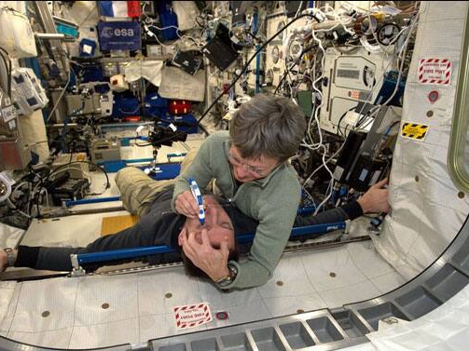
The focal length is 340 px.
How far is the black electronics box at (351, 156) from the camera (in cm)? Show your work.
Opposite edges: (358, 130), (337, 181)
Real span ≈ 35.4 cm
Apparent span = √((358 − 337)² + (181 − 130)²) = 55 px
Depth = focal length × real span ÷ apparent span = 340 × 35.4 ÷ 55 = 218.8 cm
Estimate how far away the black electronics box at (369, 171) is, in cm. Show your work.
Opposite edges: (348, 175), (388, 175)
Real span ≈ 24.9 cm
Apparent span = 388 − 348 = 40 px
Depth = focal length × real span ÷ apparent span = 340 × 24.9 ÷ 40 = 211.7 cm
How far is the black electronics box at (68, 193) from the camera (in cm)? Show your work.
Opposite edges: (51, 196), (90, 185)
Real span ≈ 38.1 cm
Apparent span = √((90 − 51)² + (196 − 185)²) = 41 px
Depth = focal length × real span ÷ apparent span = 340 × 38.1 ÷ 41 = 316.0 cm
